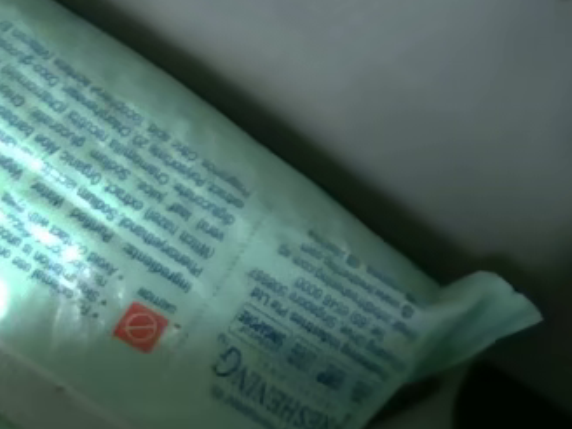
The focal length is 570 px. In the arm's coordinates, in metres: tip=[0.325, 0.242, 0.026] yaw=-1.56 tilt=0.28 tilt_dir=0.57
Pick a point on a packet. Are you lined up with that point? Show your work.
Packet: at (13, 229)
Spot straight below the gripper: (214, 395)
Gap right in the image ≈ -0.024 m
Gap up in the image ≈ 0.032 m
Image right, in the arm's axes = (cos(yaw), sin(yaw)) = (cos(-1.56), sin(-1.56)) = (0.011, -1.000)
Image up, in the arm's axes = (-sin(yaw), cos(yaw)) = (1.000, 0.011)
Move = gap right · image right + gap up · image up = -0.024 · (0.011, -1.000) + 0.032 · (1.000, 0.011) = (0.032, 0.024) m
Goal = tip + move = (0.325, 0.242) + (0.032, 0.024) = (0.357, 0.266) m
Distance to move = √(0.032² + 0.024²) = 0.040 m
Lined up (within 0.02 m)? 0.040 ≥ 0.02, so no
